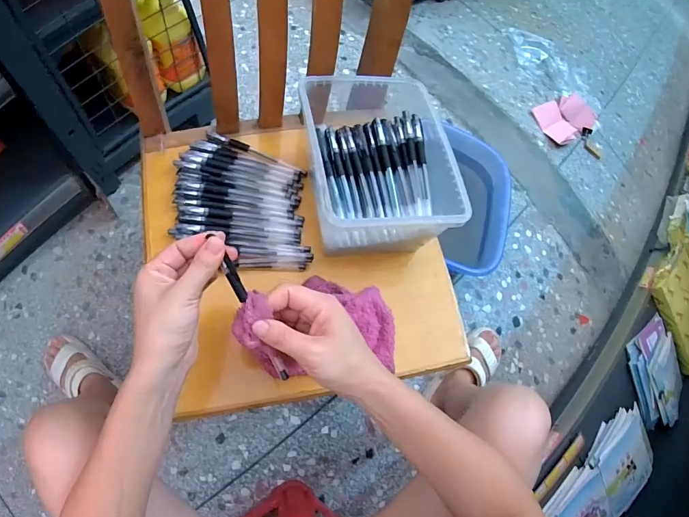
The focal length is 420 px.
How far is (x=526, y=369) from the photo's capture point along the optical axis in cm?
93.2

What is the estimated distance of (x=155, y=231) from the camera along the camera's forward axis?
18.20 inches

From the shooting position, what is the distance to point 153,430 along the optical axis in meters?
0.291

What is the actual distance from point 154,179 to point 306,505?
1.952ft

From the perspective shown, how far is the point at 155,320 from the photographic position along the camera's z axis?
290mm

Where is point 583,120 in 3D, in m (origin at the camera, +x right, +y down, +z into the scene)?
(0.840, -0.490, 1.220)

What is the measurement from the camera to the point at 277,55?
1.427 ft

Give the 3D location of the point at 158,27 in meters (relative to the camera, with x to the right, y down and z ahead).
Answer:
(-0.297, -0.428, 0.617)

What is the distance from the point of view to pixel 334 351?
33.5 centimetres

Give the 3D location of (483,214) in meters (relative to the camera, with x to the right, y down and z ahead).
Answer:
(0.341, -0.113, 0.986)

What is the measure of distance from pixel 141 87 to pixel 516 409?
560 mm

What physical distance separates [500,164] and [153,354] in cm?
91.1

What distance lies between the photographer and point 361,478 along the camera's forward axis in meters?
0.776

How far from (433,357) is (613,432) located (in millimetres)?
632

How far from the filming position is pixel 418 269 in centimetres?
52.3

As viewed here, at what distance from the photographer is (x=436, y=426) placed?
338 mm
